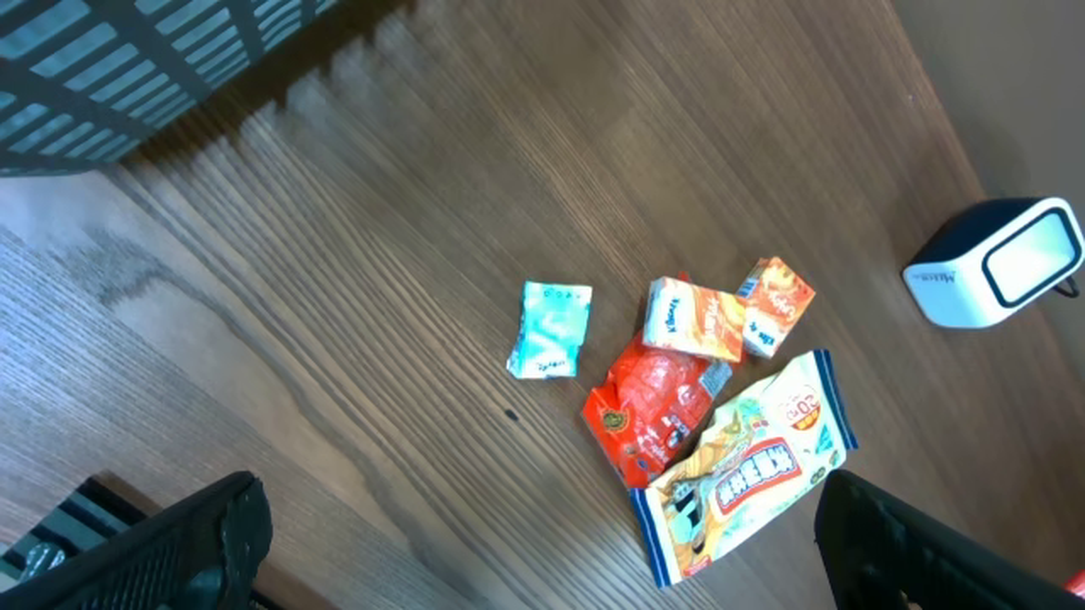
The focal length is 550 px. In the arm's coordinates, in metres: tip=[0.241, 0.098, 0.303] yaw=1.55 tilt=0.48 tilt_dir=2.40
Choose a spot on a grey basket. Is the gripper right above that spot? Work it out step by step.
Grey basket: pixel (111, 61)
Going straight down, the gripper lands at: (398, 310)
Gap right in the picture ≈ -0.114 m
Gap up in the picture ≈ 0.113 m
Picture right, in the arm's axes = (cos(yaw), sin(yaw)) = (cos(1.55), sin(1.55)) = (0.021, 1.000)
Picture up, in the arm's axes = (-sin(yaw), cos(yaw)) = (-1.000, 0.021)
Move = gap right × picture right + gap up × picture up = -0.114 × (0.021, 1.000) + 0.113 × (-1.000, 0.021) = (-0.115, -0.112) m
Goal = tip + move = (0.241, 0.098) + (-0.115, -0.112) = (0.126, -0.014) m
Length of the move = √((-0.115)² + (-0.112)²) = 0.161 m
Lined up (within 0.02 m)? 0.161 ≥ 0.02, so no
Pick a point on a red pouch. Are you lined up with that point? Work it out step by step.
Red pouch: pixel (646, 407)
Going straight down, the gripper lands at: (398, 310)
Gap right in the picture ≈ 0.184 m
Gap up in the picture ≈ -0.078 m
Picture right, in the arm's axes = (cos(yaw), sin(yaw)) = (cos(1.55), sin(1.55)) = (0.021, 1.000)
Picture up, in the arm's axes = (-sin(yaw), cos(yaw)) = (-1.000, 0.021)
Move = gap right × picture right + gap up × picture up = 0.184 × (0.021, 1.000) + (-0.078) × (-1.000, 0.021) = (0.082, 0.182) m
Goal = tip + move = (0.241, 0.098) + (0.082, 0.182) = (0.323, 0.280) m
Length of the move = √(0.082² + 0.182²) = 0.200 m
Lined up (within 0.02 m)? 0.200 ≥ 0.02, so no
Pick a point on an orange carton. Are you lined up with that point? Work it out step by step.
Orange carton: pixel (777, 295)
Going straight down, the gripper lands at: (398, 310)
Gap right in the picture ≈ 0.311 m
Gap up in the picture ≈ 0.007 m
Picture right, in the arm's axes = (cos(yaw), sin(yaw)) = (cos(1.55), sin(1.55)) = (0.021, 1.000)
Picture up, in the arm's axes = (-sin(yaw), cos(yaw)) = (-1.000, 0.021)
Move = gap right × picture right + gap up × picture up = 0.311 × (0.021, 1.000) + 0.007 × (-1.000, 0.021) = (0.000, 0.311) m
Goal = tip + move = (0.241, 0.098) + (0.000, 0.311) = (0.241, 0.409) m
Length of the move = √(0.000² + 0.311²) = 0.311 m
Lined up (within 0.02 m)? 0.311 ≥ 0.02, so no
